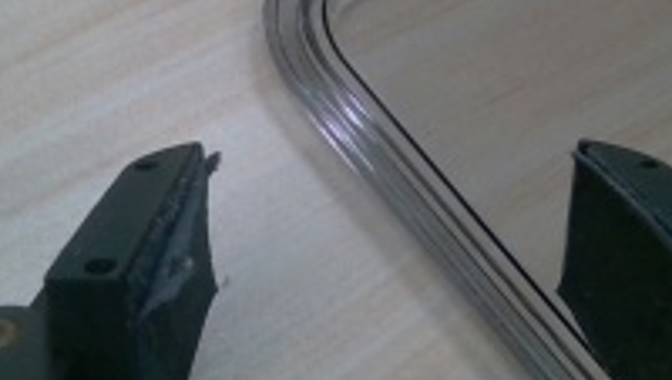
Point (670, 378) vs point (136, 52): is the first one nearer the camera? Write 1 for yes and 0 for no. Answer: 1
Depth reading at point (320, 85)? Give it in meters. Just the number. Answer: 0.159
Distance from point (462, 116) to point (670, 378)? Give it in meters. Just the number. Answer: 0.096
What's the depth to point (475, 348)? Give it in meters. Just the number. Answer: 0.146
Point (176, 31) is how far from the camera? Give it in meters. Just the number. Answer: 0.154
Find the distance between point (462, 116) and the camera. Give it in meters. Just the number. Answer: 0.168
